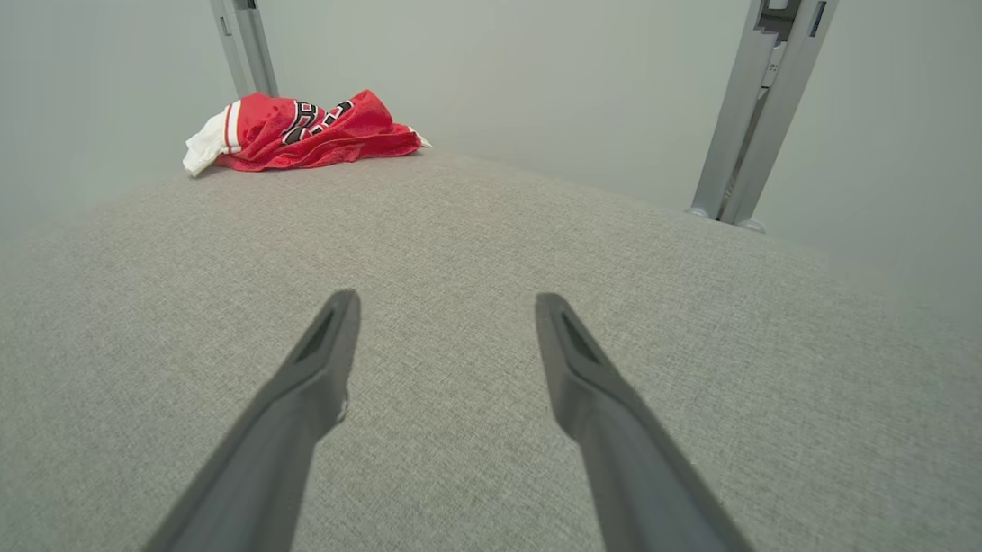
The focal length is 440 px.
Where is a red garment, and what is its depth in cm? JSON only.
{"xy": [290, 138], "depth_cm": 47.3}
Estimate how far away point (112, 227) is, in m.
0.406
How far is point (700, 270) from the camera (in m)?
0.290
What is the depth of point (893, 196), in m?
0.486
